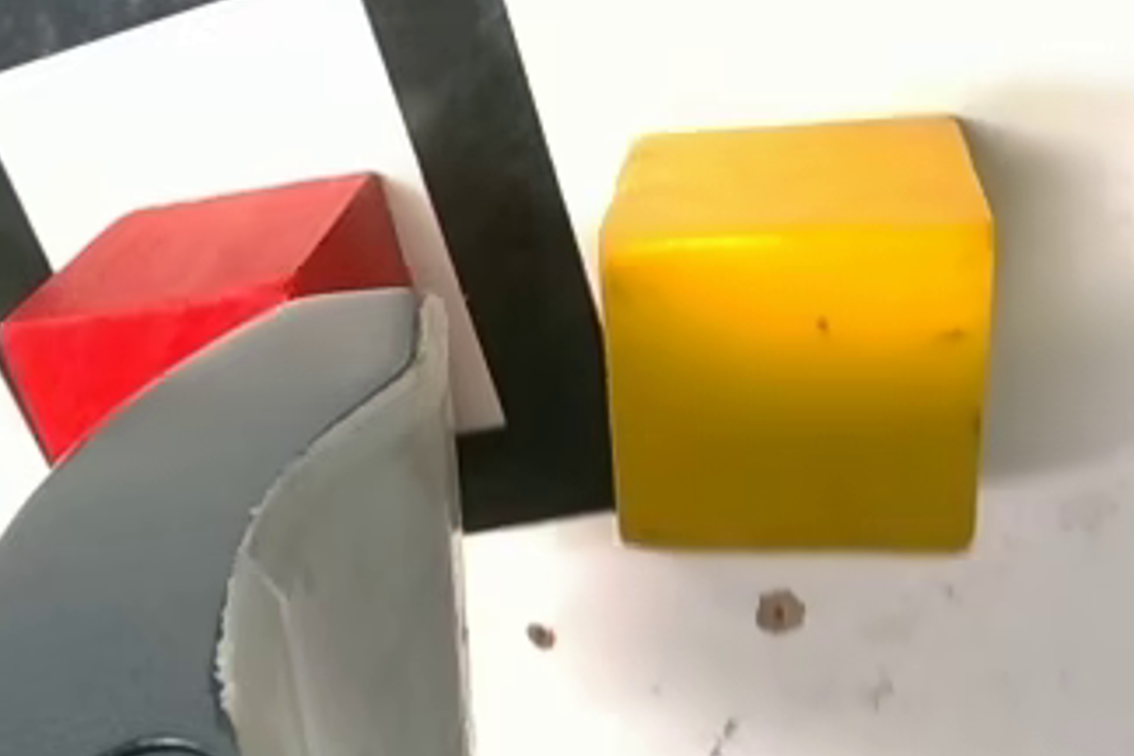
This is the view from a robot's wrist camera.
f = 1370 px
Input: From the camera's view, to reach the matte red cube seen at (169, 278), which way must the yellow cube seen at (799, 278) travel horizontally? Answer in JSON.
Output: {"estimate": "left"}
Input: With the gripper camera view in mind, would the yellow cube seen at (799, 278) be wider than 2.8cm? Answer in JSON.
Output: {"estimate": true}
